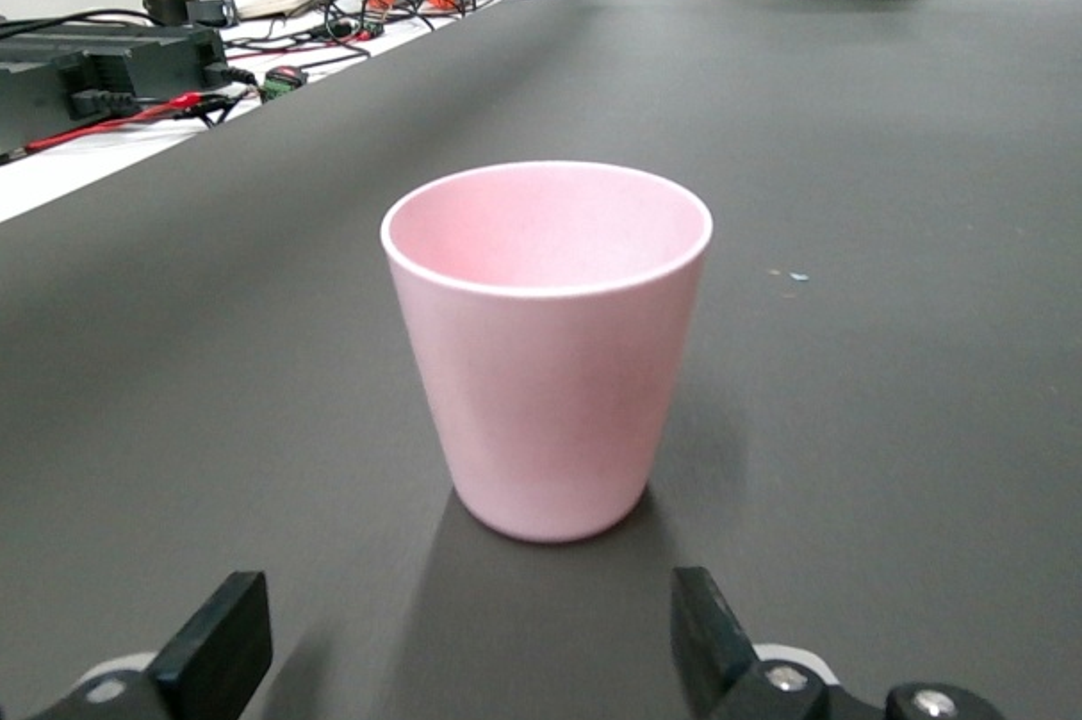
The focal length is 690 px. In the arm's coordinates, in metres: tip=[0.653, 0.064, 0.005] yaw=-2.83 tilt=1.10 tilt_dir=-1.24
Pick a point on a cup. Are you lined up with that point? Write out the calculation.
Cup: pixel (548, 350)
Spot straight below the gripper: (474, 617)
Gap right in the picture ≈ 0.021 m
Gap up in the picture ≈ 0.012 m
Picture right, in the arm's axes = (cos(yaw), sin(yaw)) = (cos(-2.83), sin(-2.83)) = (-0.952, -0.307)
Picture up, in the arm's axes = (-sin(yaw), cos(yaw)) = (0.307, -0.952)
Move = gap right * picture right + gap up * picture up = 0.021 * (-0.952, -0.307) + 0.012 * (0.307, -0.952) = (-0.016, -0.018) m
Target = tip + move = (0.653, 0.064) + (-0.016, -0.018) = (0.637, 0.046) m
Length of the move = sqrt((-0.016)^2 + (-0.018)^2) = 0.024 m
Lined up (within 0.02 m)? 0.024 >= 0.02, so no
